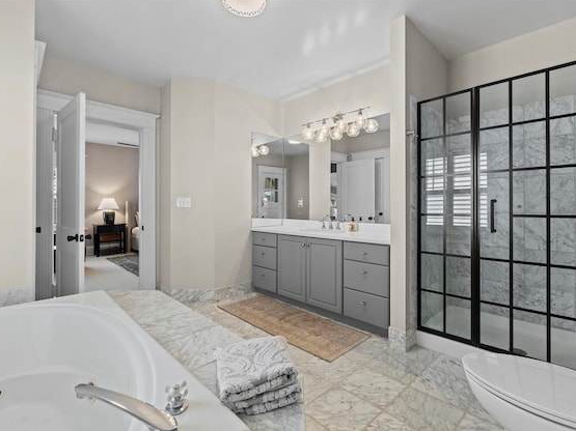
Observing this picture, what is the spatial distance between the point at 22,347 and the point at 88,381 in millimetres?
396

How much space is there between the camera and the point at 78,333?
5.23 feet

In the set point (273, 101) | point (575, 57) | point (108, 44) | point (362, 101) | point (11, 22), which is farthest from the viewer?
point (273, 101)

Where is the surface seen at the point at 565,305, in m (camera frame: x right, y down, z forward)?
(1.69, 0.55, 1.82)

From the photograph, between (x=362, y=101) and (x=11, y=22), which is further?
(x=362, y=101)

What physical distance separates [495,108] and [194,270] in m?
3.08

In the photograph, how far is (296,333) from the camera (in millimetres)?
2571

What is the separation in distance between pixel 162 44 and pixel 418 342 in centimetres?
330

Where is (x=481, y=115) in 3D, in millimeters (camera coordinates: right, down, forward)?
(1366, -708, 2113)

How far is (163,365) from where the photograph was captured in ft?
3.54

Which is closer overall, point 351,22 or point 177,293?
point 351,22

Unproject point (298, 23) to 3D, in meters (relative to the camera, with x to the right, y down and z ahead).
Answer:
(0.08, -1.49, 2.33)

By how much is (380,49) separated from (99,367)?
3086 mm

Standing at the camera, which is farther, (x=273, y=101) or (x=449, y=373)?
(x=273, y=101)

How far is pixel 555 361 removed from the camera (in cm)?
185

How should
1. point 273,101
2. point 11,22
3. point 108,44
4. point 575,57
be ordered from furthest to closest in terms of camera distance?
point 273,101, point 108,44, point 575,57, point 11,22

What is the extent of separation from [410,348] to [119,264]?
5105mm

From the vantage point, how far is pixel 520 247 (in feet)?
6.44

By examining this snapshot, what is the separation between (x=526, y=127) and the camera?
1.92 m

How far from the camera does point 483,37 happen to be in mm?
2465

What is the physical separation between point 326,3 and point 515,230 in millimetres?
2015

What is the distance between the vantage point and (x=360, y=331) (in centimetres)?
262

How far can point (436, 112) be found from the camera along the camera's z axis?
7.63 feet
